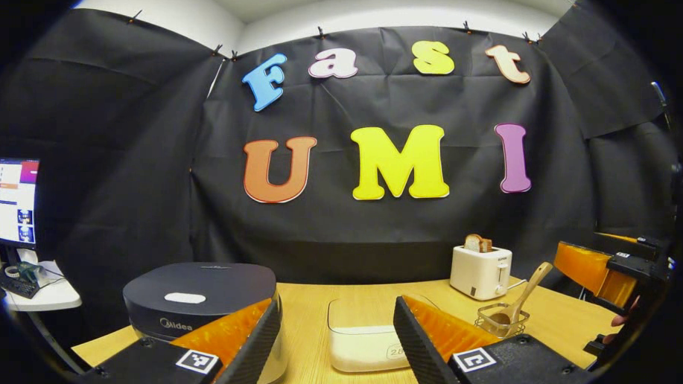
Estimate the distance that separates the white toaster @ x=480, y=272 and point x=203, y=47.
164.5 centimetres
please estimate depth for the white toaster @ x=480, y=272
51.1 centimetres
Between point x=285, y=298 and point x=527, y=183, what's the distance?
89.9 centimetres
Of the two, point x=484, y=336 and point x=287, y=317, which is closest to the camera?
Point x=484, y=336
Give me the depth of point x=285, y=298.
62.0 centimetres
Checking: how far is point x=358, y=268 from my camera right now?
76.5 centimetres
